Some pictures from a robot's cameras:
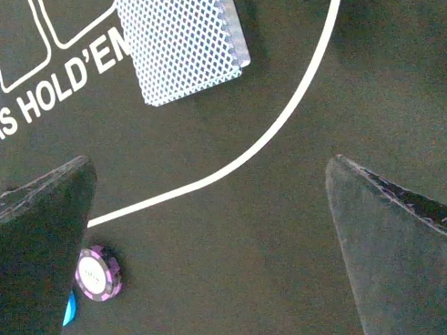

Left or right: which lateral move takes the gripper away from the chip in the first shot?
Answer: right
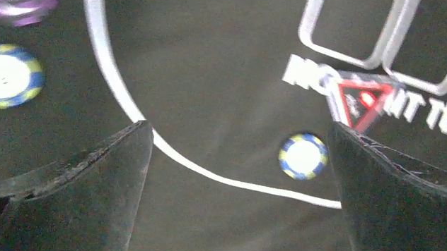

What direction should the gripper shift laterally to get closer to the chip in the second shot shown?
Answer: left
